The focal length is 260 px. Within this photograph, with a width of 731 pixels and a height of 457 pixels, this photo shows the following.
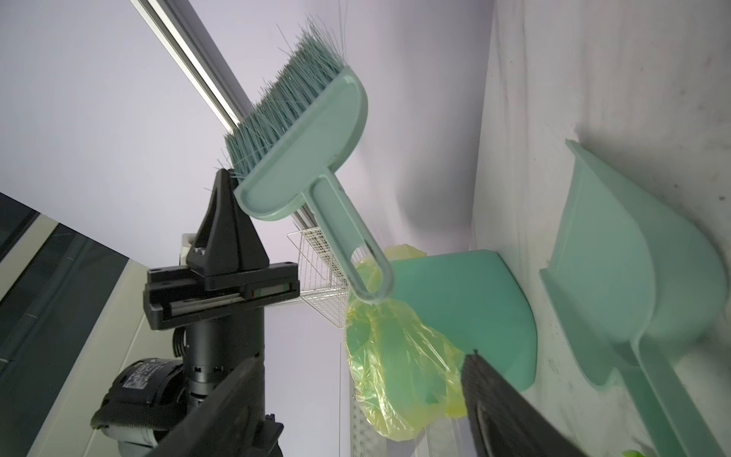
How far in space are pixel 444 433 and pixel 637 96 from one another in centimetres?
63.7

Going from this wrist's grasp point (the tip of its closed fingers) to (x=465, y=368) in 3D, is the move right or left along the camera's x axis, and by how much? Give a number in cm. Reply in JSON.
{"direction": "right", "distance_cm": 3.9}

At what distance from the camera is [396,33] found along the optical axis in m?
0.343

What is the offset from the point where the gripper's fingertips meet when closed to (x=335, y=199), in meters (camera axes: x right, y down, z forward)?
(-0.015, -0.063, 0.071)

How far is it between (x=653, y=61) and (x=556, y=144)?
9.8 cm

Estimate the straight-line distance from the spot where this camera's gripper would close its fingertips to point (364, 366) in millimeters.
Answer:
299

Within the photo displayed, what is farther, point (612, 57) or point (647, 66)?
point (612, 57)

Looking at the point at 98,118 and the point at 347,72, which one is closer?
the point at 347,72

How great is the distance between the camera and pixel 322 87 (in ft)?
0.581

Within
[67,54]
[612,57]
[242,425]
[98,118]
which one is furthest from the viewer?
[98,118]

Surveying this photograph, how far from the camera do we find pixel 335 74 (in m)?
0.174

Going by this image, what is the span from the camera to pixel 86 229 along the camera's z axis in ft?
2.069

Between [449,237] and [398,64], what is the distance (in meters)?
0.461

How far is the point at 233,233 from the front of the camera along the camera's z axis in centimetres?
19.2

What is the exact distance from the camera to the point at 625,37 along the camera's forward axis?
14.7cm

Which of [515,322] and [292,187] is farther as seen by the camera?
[515,322]

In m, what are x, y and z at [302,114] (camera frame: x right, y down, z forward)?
(-0.040, -0.069, 0.176)

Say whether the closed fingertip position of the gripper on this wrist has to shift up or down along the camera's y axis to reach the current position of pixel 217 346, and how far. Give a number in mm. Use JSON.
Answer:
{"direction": "down", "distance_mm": 33}

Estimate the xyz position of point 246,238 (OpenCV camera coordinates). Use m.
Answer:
(-0.088, 0.012, 0.197)

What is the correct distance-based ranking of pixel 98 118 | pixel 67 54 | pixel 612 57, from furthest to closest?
pixel 98 118
pixel 67 54
pixel 612 57

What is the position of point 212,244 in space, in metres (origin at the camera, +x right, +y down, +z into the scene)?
(-0.105, 0.016, 0.181)

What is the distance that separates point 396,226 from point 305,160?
0.515 m

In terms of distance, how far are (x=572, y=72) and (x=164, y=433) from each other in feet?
1.283

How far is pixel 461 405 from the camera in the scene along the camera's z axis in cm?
33.8

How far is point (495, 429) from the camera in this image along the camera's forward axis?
7.8 cm

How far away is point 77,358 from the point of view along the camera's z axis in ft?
4.408

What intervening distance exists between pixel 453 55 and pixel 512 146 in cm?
15.2
